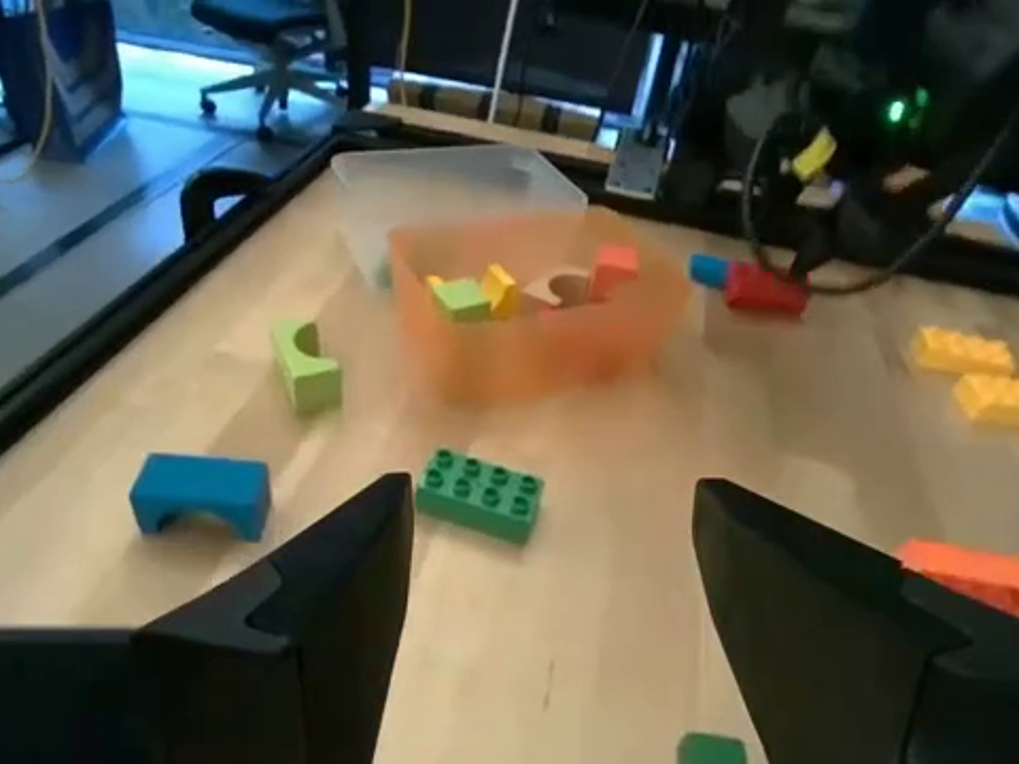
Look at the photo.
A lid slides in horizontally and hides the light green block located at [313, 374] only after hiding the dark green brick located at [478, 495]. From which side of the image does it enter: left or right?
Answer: right
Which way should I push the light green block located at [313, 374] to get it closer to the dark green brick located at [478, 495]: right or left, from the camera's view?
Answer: right
